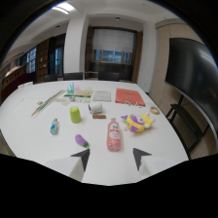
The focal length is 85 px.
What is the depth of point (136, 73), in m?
4.13
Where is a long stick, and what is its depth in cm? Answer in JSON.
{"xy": [47, 103], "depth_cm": 67.6}
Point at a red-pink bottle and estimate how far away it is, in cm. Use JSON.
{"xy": [114, 134], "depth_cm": 38.2}
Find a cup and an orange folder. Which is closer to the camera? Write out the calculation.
Cup: pixel (75, 114), depth ≈ 48.1 cm
Orange folder: pixel (130, 96), depth ≈ 88.6 cm
Comparison: 48.1 < 88.6
Answer: cup
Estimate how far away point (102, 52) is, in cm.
395.8
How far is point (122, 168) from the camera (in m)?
0.30
